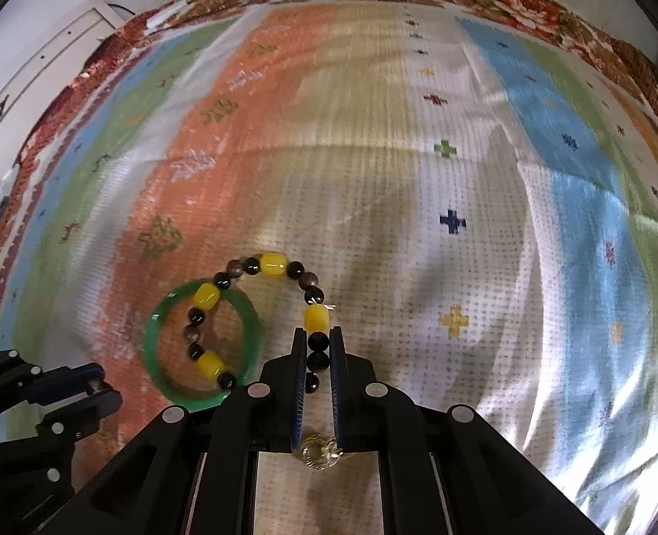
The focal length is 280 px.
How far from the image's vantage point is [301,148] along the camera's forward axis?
17.9cm

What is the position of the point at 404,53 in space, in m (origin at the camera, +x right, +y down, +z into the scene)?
(0.082, -0.230, 0.224)

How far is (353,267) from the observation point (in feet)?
0.470

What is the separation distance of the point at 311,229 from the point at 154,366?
12.5cm

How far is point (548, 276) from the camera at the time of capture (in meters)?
0.125

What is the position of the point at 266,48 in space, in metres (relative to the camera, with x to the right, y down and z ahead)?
(-0.075, -0.274, 0.259)

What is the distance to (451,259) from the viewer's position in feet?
0.450

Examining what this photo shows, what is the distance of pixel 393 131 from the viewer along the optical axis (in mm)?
175

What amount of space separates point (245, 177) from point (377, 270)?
0.110 metres

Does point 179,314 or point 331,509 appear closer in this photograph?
point 331,509

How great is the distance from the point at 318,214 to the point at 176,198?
11.2 cm

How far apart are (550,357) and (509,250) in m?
0.066

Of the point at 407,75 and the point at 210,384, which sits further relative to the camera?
the point at 407,75

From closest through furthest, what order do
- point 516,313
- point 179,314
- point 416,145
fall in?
1. point 516,313
2. point 179,314
3. point 416,145

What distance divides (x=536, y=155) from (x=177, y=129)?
1.034ft

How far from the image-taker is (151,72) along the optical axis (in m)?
0.300

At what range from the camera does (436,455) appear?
6.1 cm

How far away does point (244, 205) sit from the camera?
0.168 m

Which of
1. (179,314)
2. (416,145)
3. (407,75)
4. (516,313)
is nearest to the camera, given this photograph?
(516,313)

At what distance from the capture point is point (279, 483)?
0.343 feet

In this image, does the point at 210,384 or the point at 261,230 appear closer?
the point at 210,384

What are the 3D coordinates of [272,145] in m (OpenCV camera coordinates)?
(-0.041, -0.089, 0.185)

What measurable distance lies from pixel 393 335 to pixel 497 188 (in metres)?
0.115
